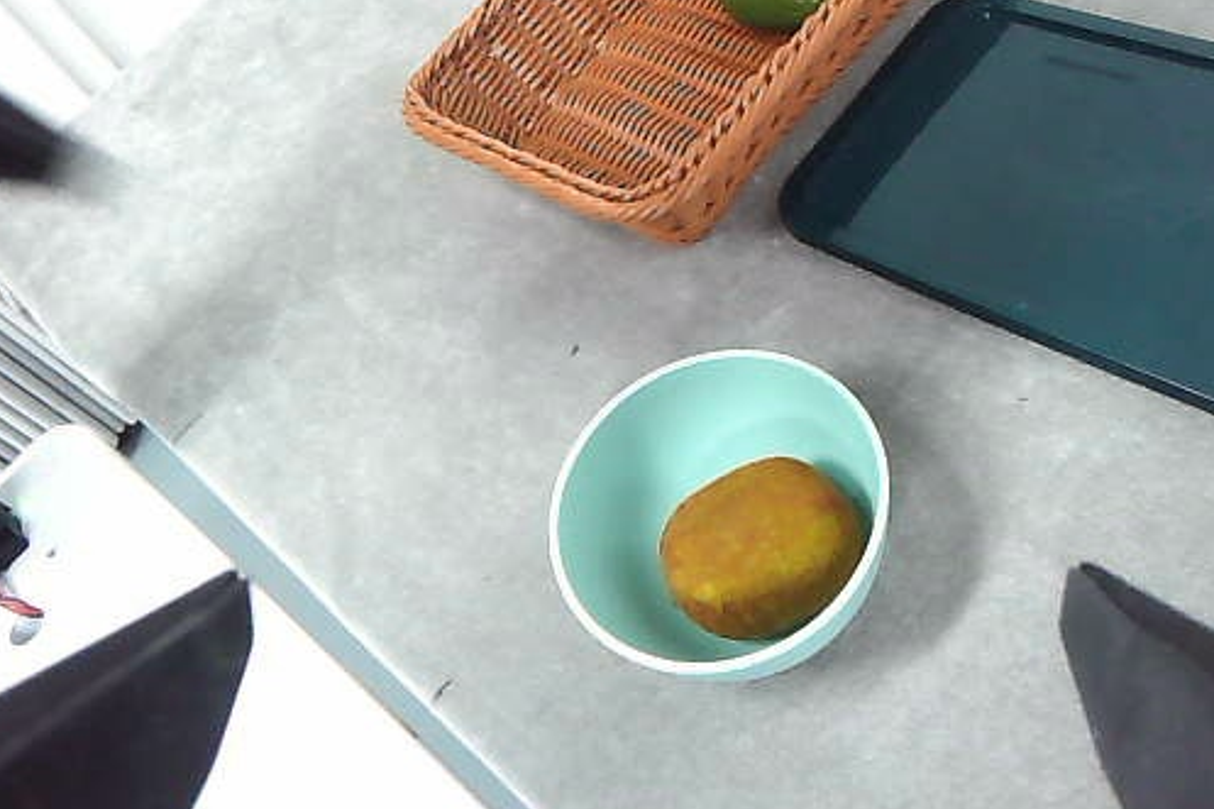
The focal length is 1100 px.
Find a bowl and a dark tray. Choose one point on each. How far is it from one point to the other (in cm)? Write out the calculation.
Bowl: at (704, 414), depth: about 42.3 cm
Dark tray: at (1183, 211), depth: about 43.4 cm
Difference in the image plane: about 20.4 cm
Depth difference = 43.4 - 42.3 = 1.1 cm
Straight-line distance = sqrt(difference in the image plane^2 + depth difference^2) = sqrt(20.4^2 + 1.1^2) = 20.4 cm
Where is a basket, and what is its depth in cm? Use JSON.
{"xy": [602, 81], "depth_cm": 59.1}
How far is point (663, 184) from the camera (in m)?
0.455
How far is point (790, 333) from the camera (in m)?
0.468
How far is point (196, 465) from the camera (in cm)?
53.9
